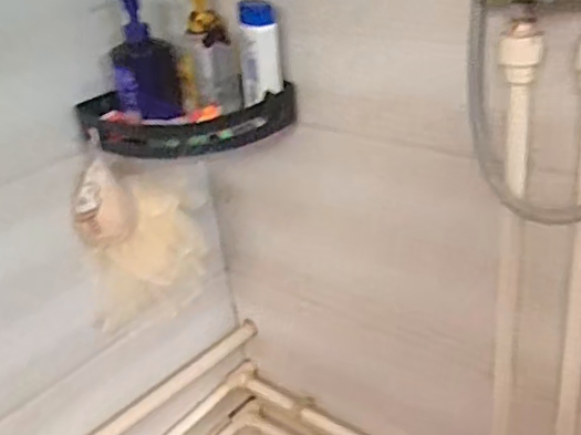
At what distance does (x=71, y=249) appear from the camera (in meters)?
0.88

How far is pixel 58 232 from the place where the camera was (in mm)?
861

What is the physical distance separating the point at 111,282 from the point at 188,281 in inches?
4.83

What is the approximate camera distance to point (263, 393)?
118.4 cm

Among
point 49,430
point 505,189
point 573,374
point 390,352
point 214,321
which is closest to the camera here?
point 505,189

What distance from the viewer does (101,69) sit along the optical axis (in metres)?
0.89

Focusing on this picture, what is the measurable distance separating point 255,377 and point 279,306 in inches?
6.86

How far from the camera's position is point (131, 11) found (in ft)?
2.57

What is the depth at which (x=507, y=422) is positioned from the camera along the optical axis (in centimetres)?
80.1

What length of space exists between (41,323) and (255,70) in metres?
0.45

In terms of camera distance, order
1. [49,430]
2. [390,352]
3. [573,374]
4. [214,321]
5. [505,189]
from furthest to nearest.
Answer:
[214,321], [390,352], [49,430], [573,374], [505,189]

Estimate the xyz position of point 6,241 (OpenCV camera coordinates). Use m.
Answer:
(-0.366, 0.031, 0.821)

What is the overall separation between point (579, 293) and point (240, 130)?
0.43 m

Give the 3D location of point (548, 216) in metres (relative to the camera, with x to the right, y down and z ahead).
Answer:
(0.252, -0.001, 0.627)

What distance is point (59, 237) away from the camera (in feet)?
2.83

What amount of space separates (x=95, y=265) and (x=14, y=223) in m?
0.13

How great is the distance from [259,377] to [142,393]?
0.824 feet

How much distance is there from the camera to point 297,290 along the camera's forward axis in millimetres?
1063

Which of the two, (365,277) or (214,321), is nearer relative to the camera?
(365,277)

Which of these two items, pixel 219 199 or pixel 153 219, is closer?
pixel 153 219

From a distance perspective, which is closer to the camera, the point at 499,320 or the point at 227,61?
the point at 499,320

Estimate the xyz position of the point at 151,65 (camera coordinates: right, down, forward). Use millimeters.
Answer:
(-181, -196, 824)

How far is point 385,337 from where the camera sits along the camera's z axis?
98.1 centimetres
